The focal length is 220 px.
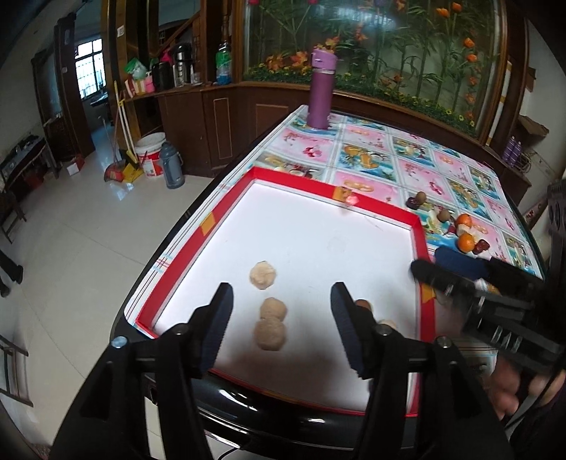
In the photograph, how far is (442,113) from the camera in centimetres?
98.5

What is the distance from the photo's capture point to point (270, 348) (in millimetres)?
164

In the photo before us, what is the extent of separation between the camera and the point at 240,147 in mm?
1551

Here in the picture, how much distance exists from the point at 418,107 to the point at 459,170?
90.0 centimetres

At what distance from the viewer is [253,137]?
4.792 feet

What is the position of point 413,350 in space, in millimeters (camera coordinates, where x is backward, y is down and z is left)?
(-64, 46, -52)

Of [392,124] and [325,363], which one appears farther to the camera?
[392,124]

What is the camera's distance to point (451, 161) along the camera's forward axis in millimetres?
491

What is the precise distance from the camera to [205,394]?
0.442 feet

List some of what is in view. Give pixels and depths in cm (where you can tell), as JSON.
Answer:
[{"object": "floor tiles", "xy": [71, 226]}, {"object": "window", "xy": [90, 73]}, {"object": "purple bottle", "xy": [321, 96], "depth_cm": 46.7}, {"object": "white tray", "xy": [421, 230], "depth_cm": 25.3}]

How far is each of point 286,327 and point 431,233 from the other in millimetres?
272

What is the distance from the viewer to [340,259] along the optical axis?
0.241 m

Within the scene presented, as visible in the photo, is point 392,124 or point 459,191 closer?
point 459,191

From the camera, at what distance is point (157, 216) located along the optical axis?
133.8cm

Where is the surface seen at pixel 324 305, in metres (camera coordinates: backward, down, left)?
(-0.200, 0.070, -0.043)

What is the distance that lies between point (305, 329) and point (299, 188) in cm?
19.9

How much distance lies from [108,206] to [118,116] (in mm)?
808

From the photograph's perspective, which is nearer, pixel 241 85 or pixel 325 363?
pixel 325 363
